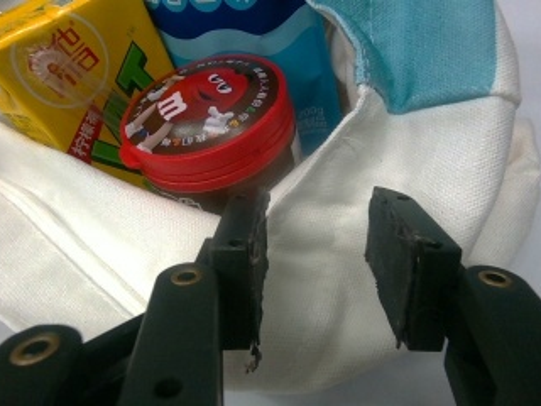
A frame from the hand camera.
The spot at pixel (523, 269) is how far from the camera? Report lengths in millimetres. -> 147 millimetres or so.
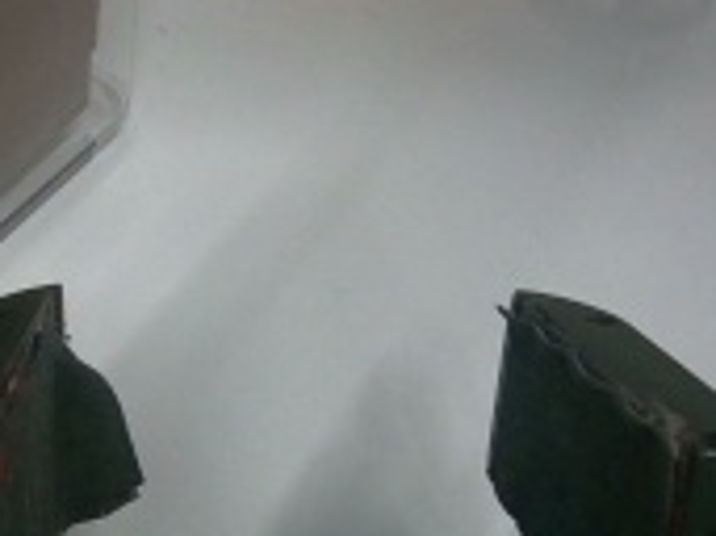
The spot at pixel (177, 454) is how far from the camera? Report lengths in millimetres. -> 125 millimetres or so.
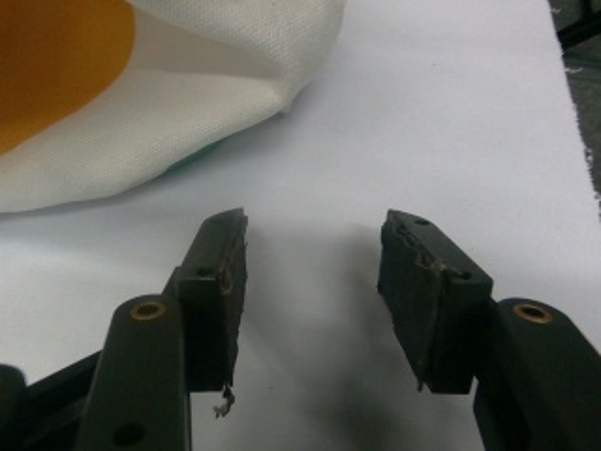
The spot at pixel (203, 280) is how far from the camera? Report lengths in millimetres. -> 68 millimetres or so.
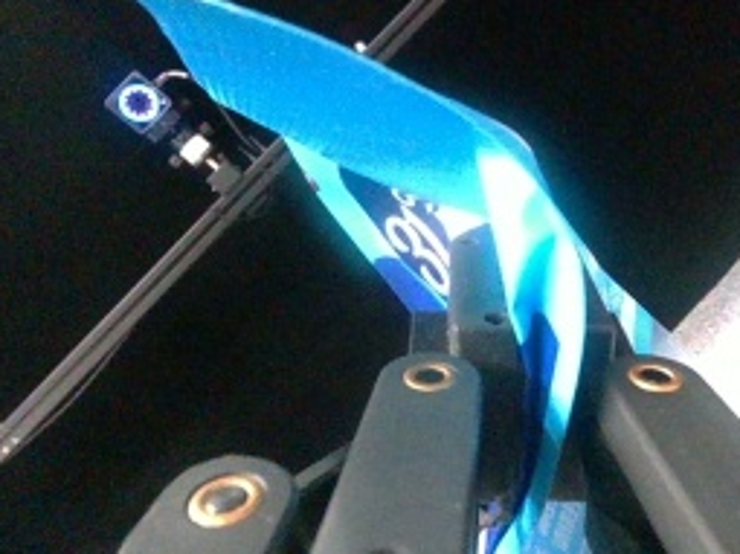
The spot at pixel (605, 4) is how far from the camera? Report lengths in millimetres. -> 1057 millimetres or so.
